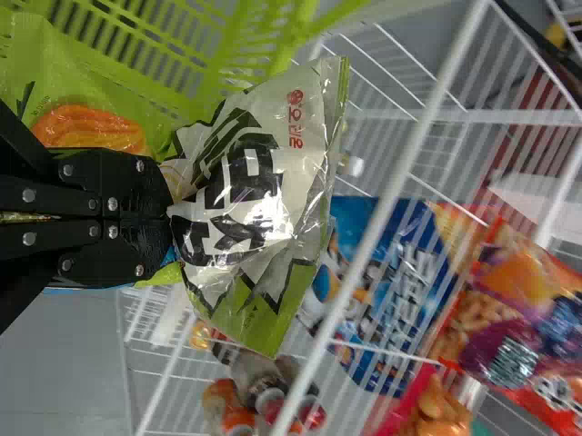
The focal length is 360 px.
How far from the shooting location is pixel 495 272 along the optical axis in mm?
361

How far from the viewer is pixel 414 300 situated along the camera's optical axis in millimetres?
423

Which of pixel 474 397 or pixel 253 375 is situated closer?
pixel 474 397

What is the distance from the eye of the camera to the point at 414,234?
40.1 cm

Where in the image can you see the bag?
(265, 182)

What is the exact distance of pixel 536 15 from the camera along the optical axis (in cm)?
171.2

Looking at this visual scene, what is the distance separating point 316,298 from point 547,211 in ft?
1.024

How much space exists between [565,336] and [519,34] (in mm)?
283

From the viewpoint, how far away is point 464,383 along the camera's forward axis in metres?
0.440

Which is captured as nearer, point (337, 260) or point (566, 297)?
point (566, 297)

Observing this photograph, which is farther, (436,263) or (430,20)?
(430,20)

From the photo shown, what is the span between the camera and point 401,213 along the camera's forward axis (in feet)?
1.336

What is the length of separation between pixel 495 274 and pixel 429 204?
0.316 feet

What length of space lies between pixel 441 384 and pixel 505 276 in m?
0.136

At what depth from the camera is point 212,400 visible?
0.549m

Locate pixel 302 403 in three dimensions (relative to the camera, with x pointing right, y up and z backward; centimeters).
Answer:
(1.1, -28.9, -54.5)

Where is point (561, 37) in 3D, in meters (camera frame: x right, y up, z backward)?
(1.278, 0.859, -1.706)

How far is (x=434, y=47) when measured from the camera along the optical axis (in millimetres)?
1543
